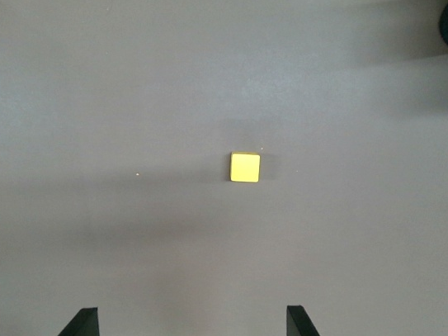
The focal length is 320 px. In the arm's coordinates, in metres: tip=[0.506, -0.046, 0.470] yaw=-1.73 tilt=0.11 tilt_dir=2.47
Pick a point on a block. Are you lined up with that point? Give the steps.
Block: pixel (244, 168)
Where the gripper would land: (219, 175)
Error right in the picture ≈ 0.048 m
Error up in the picture ≈ 0.019 m
Picture right, in the arm's axes = (cos(yaw), sin(yaw)) = (cos(-1.73), sin(-1.73)) = (-0.159, -0.987)
Picture up, in the arm's axes = (-sin(yaw), cos(yaw)) = (0.987, -0.159)
Move = error right · picture right + error up · picture up = 0.048 · (-0.159, -0.987) + 0.019 · (0.987, -0.159) = (0.011, -0.050) m
Target = tip + move = (0.506, -0.046) + (0.011, -0.050) = (0.517, -0.096) m
Distance to move = √(0.011² + (-0.050)²) = 0.051 m
Lined up (within 0.02 m)? 0.051 ≥ 0.02, so no
